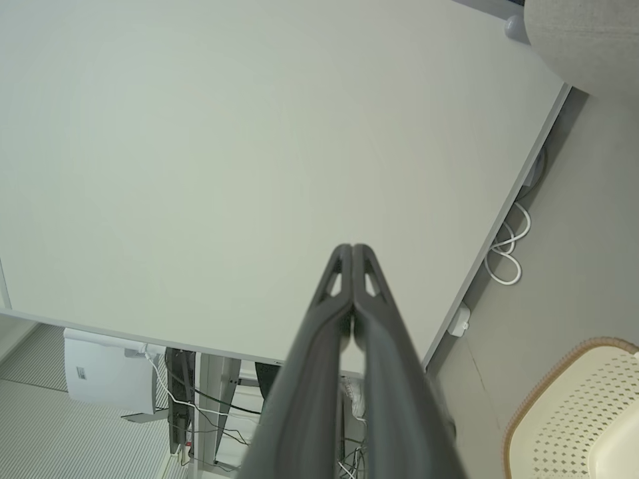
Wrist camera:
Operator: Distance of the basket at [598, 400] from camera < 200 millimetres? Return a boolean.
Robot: False
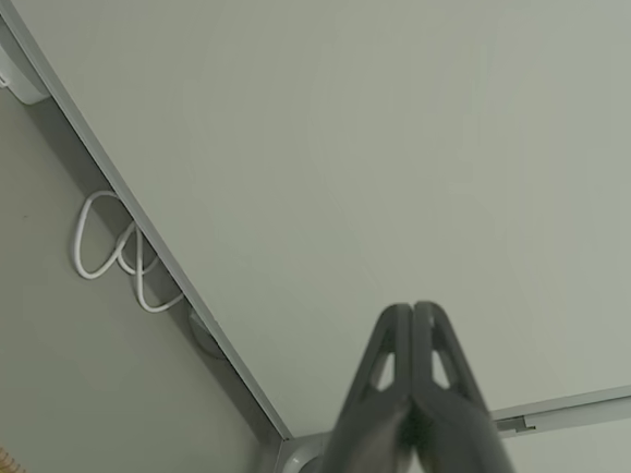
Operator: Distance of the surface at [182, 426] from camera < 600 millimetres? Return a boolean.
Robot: False
